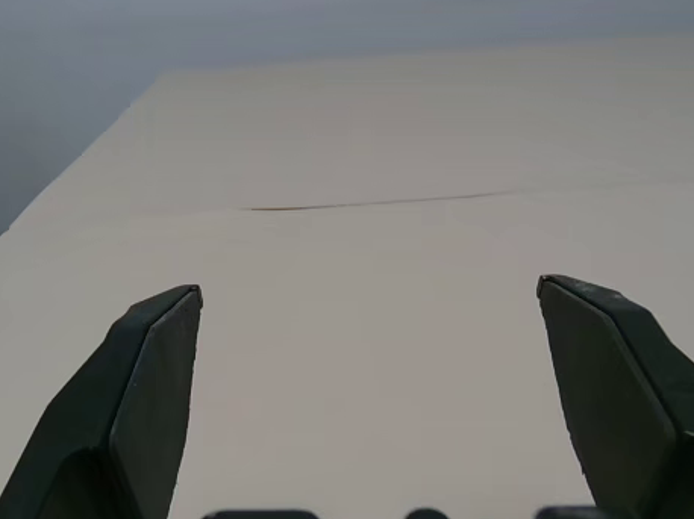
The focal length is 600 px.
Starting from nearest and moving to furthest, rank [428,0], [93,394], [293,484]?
[93,394], [293,484], [428,0]

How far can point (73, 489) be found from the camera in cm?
7.5

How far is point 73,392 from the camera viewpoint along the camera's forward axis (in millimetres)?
84

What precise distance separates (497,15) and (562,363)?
32.38 inches

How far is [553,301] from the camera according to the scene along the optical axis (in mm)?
120

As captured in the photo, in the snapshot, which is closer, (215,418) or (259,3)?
(215,418)

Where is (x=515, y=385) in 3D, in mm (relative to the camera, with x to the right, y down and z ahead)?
(75, 57, 268)

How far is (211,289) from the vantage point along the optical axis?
35.7 centimetres

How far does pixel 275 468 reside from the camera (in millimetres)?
231

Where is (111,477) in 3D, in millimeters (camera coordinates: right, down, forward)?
(-32, 30, 80)

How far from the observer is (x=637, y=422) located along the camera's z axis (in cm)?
8.9

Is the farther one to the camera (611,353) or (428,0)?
(428,0)

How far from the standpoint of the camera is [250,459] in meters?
0.23

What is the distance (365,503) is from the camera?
0.21 metres

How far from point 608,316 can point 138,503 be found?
0.264 feet

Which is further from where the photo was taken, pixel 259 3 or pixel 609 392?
pixel 259 3

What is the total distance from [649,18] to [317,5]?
0.45 m

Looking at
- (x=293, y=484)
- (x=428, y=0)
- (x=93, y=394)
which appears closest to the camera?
(x=93, y=394)

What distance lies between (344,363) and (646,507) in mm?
207

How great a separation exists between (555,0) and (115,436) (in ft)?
2.92

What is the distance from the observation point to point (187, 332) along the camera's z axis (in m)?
0.12

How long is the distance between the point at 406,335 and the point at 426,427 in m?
0.07

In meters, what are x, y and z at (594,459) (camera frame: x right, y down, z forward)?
(0.042, 0.034, 0.102)
